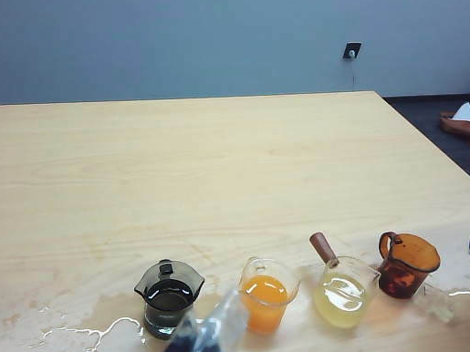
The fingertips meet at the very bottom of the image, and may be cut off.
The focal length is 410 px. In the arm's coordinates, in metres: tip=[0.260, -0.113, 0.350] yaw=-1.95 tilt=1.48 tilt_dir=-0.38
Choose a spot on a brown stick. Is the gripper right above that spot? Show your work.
Brown stick: pixel (324, 246)
Going straight down, the gripper lands: below the picture
Error right in the picture ≈ 0.137 m
Error up in the picture ≈ 0.309 m
Picture right, in the arm's axes = (cos(yaw), sin(yaw)) = (cos(-1.95), sin(-1.95)) = (-0.370, -0.929)
Picture up, in the arm's axes = (-sin(yaw), cos(yaw)) = (0.929, -0.370)
Move = error right × picture right + error up × picture up = 0.137 × (-0.370, -0.929) + 0.309 × (0.929, -0.370) = (0.236, -0.242) m
New position = tip + move = (0.260, -0.113) + (0.236, -0.242) = (0.496, -0.355) m
Length of the move = √(0.236² + (-0.242)²) = 0.338 m
Lined up (within 0.02 m)? 0.338 ≥ 0.02, so no
